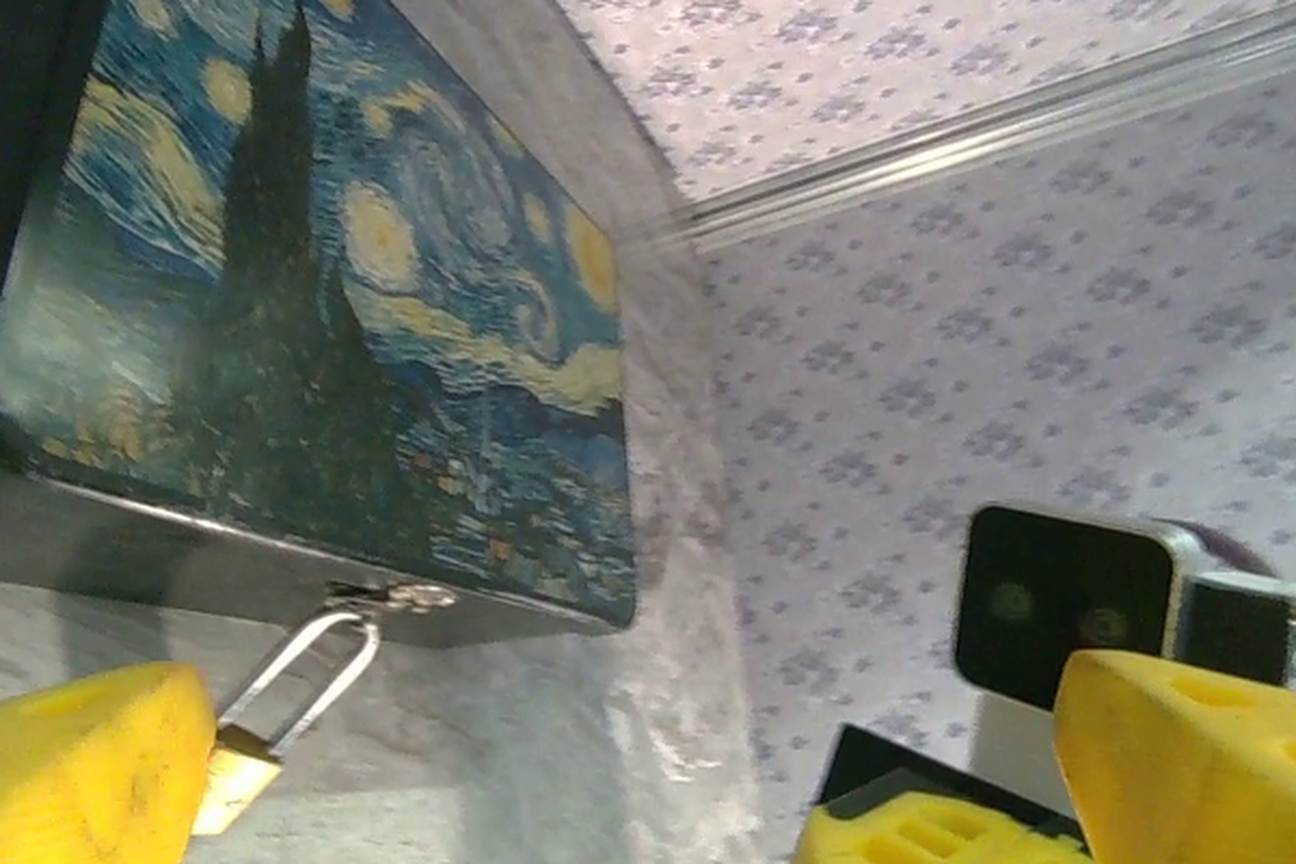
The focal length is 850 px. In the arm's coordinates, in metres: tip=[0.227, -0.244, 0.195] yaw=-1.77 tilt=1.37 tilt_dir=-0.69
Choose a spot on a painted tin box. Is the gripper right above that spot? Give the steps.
Painted tin box: at (327, 279)
Spot straight below the gripper: (44, 766)
Error right in the picture ≈ 0.025 m
Error up in the picture ≈ 0.116 m
Picture right, in the arm's axes = (cos(yaw), sin(yaw)) = (cos(-1.77), sin(-1.77)) = (-0.198, -0.980)
Picture up, in the arm's axes = (-sin(yaw), cos(yaw)) = (0.980, -0.198)
Move = error right × picture right + error up × picture up = 0.025 × (-0.198, -0.980) + 0.116 × (0.980, -0.198) = (0.109, -0.047) m
Goal = tip + move = (0.227, -0.244) + (0.109, -0.047) = (0.336, -0.291) m
Distance to move = √(0.109² + (-0.047)²) = 0.119 m
Lined up (within 0.02 m)? 0.119 ≥ 0.02, so no
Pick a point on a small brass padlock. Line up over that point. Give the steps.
Small brass padlock: at (234, 780)
Spot straight below the gripper: (44, 766)
Error right in the picture ≈ 0.092 m
Error up in the picture ≈ 0.015 m
Picture right, in the arm's axes = (cos(yaw), sin(yaw)) = (cos(-1.77), sin(-1.77)) = (-0.198, -0.980)
Picture up, in the arm's axes = (-sin(yaw), cos(yaw)) = (0.980, -0.198)
Move = error right × picture right + error up × picture up = 0.092 × (-0.198, -0.980) + 0.015 × (0.980, -0.198) = (-0.004, -0.093) m
Goal = tip + move = (0.227, -0.244) + (-0.004, -0.093) = (0.223, -0.337) m
Distance to move = √((-0.004)² + (-0.093)²) = 0.093 m
Lined up before moving (within 0.02 m)? 0.093 ≥ 0.02, so no
